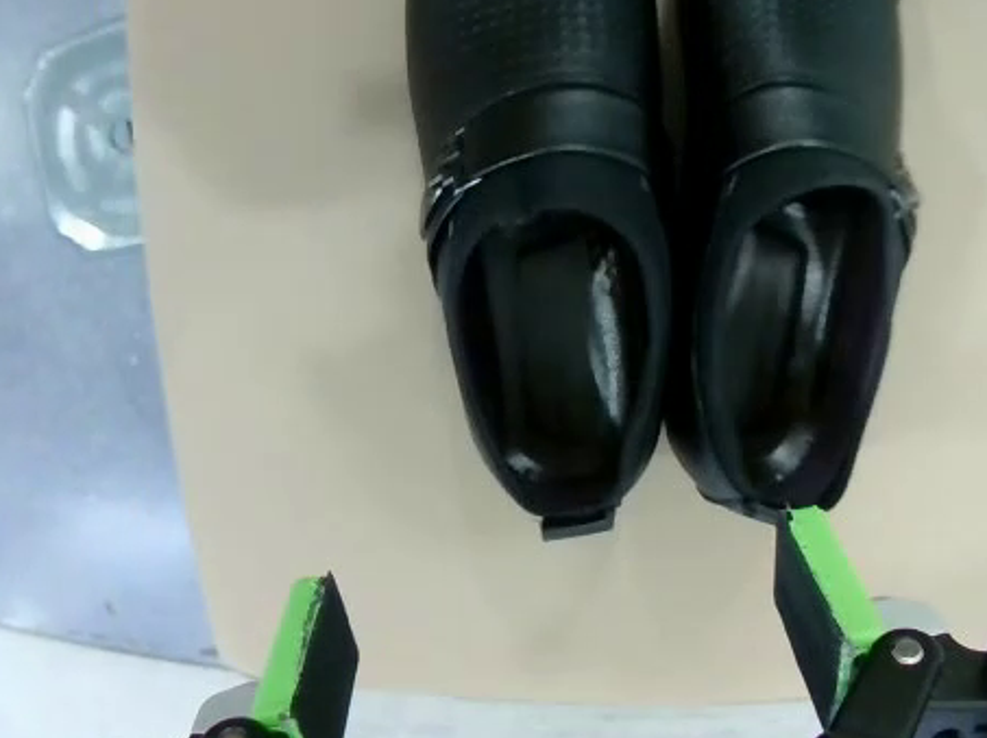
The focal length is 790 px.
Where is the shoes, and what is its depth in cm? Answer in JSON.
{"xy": [539, 153], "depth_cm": 21.1}
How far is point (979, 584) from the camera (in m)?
0.338
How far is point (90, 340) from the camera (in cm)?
138.7
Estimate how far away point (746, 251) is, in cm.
22.3
